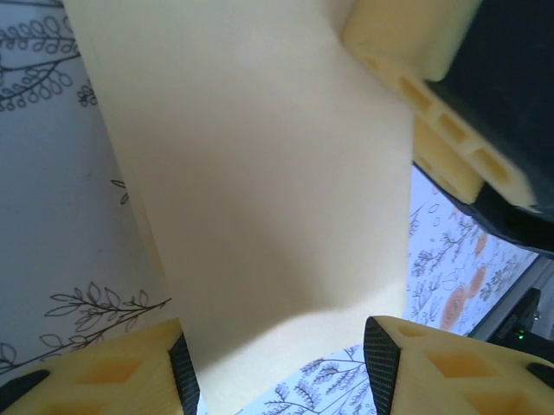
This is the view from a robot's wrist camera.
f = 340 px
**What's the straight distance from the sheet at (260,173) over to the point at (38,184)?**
5.1 cm.

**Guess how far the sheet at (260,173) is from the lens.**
9.2 cm.

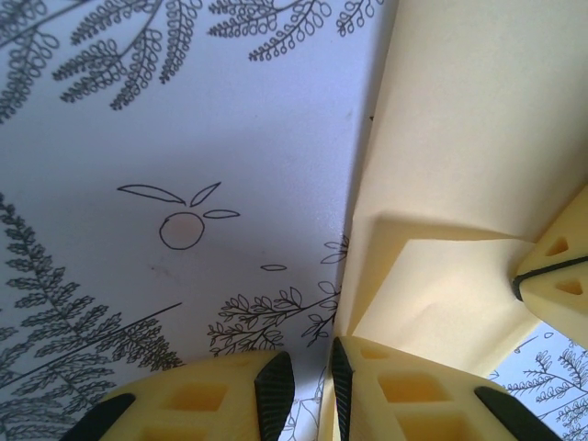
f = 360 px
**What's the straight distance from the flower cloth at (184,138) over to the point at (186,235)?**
1.9 cm.

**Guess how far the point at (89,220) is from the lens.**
6.5 cm.

